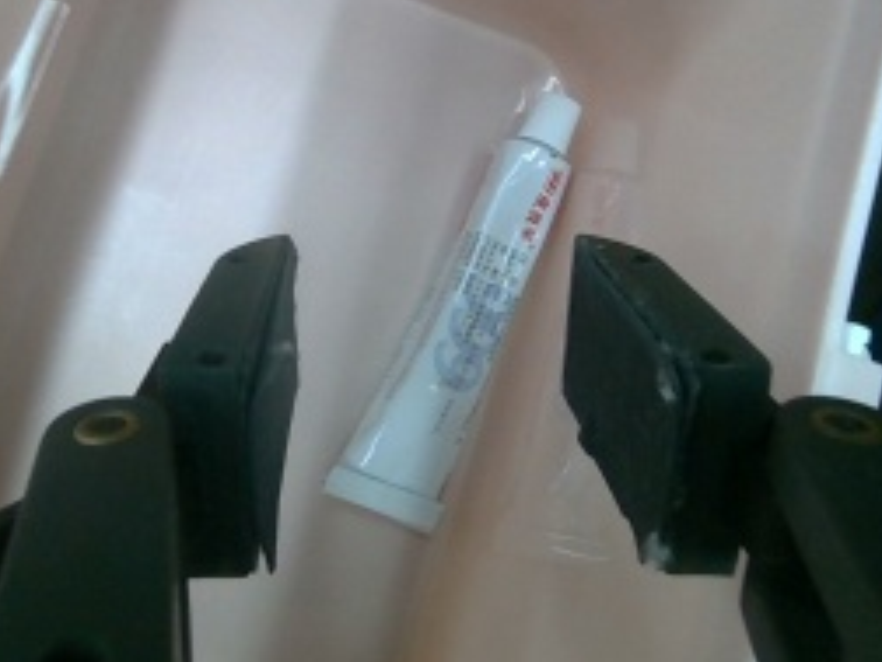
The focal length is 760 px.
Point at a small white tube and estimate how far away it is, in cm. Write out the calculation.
Pixel: (463, 323)
Endpoints: (376, 512), (576, 111)
Span in the image = sqrt((576 - 376)^2 + (512 - 111)^2) = 448 px
Real span: about 13.2 cm
Depth = focal length * real span / span in the image = 760 * 13.2 / 448 = 22.4 cm
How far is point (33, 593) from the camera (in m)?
0.05
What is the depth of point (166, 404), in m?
0.07
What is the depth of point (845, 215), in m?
0.11
